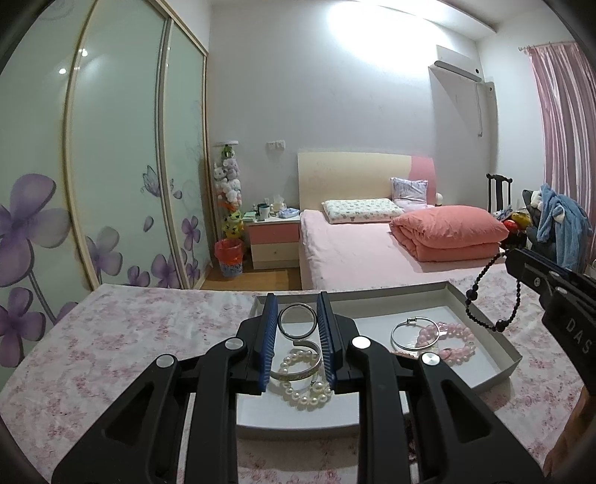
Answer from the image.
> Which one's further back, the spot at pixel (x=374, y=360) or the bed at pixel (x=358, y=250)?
bed at pixel (x=358, y=250)
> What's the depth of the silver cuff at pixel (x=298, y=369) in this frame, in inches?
9
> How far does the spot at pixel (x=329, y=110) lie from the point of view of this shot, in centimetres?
197
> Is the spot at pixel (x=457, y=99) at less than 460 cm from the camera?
yes
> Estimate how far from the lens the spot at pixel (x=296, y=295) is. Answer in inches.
13
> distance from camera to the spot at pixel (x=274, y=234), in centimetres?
198
